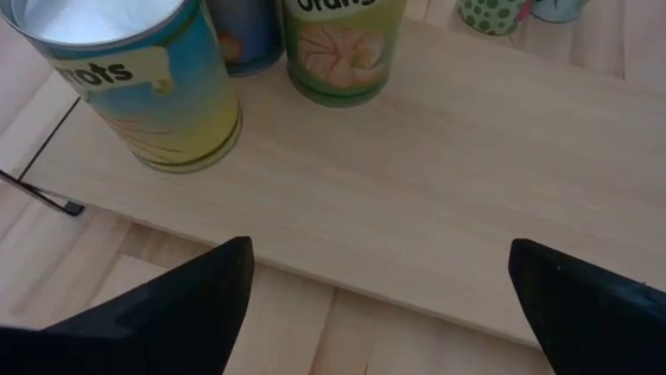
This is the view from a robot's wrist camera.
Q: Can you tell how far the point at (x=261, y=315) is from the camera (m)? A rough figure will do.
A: About 0.23 meters.
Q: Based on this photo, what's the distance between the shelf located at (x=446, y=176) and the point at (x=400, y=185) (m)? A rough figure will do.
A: About 0.03 meters.
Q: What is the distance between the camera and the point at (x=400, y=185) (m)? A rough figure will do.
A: About 0.23 meters.
